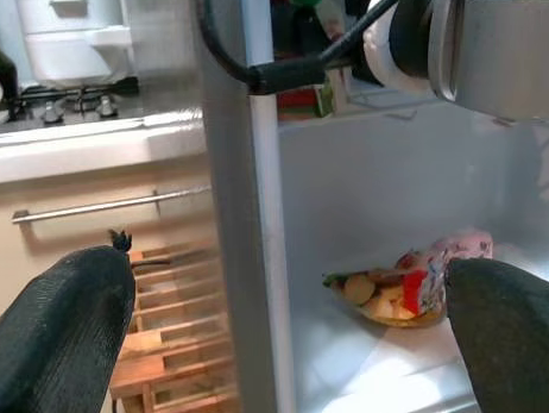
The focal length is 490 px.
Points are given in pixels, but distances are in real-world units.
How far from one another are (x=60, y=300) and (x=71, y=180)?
1.965ft

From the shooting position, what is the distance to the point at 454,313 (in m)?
0.100

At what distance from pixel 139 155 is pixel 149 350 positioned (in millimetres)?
272

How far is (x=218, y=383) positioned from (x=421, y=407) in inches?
5.79

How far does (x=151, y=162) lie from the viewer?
0.640 metres

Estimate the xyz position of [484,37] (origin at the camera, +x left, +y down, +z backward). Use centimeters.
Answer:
(-8.1, -6.5, -19.2)

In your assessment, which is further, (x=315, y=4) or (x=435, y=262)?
(x=435, y=262)

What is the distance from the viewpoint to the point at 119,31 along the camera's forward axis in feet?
2.687

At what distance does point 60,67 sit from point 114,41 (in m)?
0.110

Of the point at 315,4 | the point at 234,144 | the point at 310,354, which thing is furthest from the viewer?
the point at 310,354

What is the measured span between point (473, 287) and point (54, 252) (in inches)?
25.51

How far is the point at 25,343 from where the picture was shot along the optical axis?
60 mm

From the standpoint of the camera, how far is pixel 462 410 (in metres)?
0.337

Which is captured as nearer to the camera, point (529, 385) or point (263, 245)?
point (529, 385)

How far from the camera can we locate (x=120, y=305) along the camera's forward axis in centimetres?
9.1

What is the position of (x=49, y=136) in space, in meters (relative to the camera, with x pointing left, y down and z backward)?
(0.303, -0.094, -0.633)

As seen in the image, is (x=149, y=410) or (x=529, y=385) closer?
(x=529, y=385)

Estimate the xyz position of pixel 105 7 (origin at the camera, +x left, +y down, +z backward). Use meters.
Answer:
(0.296, -0.347, -0.833)

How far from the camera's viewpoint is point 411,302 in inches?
14.55

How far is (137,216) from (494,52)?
21.80 inches

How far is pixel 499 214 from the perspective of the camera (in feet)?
1.785

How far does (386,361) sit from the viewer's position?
370 millimetres

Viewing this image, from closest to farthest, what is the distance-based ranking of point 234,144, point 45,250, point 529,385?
point 529,385
point 234,144
point 45,250
